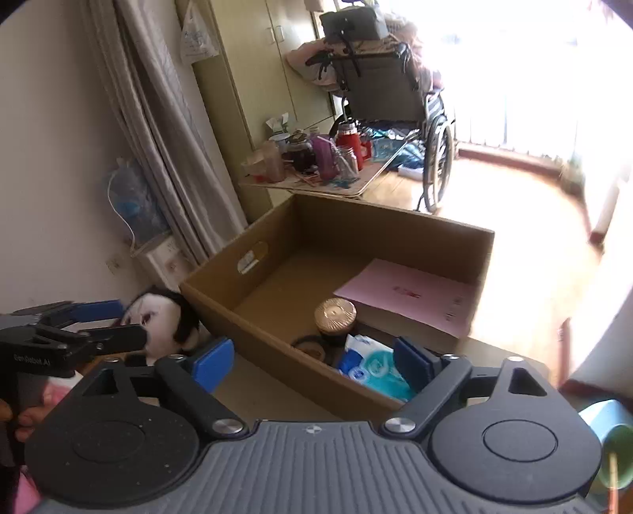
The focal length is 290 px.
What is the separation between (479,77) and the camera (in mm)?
1443

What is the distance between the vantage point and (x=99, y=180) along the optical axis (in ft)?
3.423

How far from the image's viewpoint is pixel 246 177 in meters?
1.217

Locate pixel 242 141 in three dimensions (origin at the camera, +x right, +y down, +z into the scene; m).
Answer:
(-0.354, -0.615, 1.294)

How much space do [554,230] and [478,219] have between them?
459 mm

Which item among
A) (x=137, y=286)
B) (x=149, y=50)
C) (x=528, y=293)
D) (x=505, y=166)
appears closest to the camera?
(x=149, y=50)

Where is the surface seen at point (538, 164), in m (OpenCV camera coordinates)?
(1.520, -0.726, 1.515)

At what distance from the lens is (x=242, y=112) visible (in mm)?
1169

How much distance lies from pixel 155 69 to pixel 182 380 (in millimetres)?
1152

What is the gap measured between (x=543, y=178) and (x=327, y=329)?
2073 mm

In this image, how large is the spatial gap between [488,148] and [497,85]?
47.8 cm

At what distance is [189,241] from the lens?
4.065ft

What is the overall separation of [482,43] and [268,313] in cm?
207.6

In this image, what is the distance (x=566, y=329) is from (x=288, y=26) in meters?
1.839

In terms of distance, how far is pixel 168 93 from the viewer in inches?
33.21

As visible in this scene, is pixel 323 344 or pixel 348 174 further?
pixel 348 174

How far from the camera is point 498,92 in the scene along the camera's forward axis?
4.705ft

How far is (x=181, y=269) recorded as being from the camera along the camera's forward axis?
1336mm

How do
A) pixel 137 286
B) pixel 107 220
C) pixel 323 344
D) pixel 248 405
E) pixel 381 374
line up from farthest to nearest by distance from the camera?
pixel 137 286
pixel 107 220
pixel 323 344
pixel 248 405
pixel 381 374

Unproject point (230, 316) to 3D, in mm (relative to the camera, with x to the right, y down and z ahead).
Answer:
(-99, 53, 331)

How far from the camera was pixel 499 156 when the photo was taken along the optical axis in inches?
66.27

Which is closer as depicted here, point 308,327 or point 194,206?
point 308,327

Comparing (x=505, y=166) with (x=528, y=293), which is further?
(x=505, y=166)
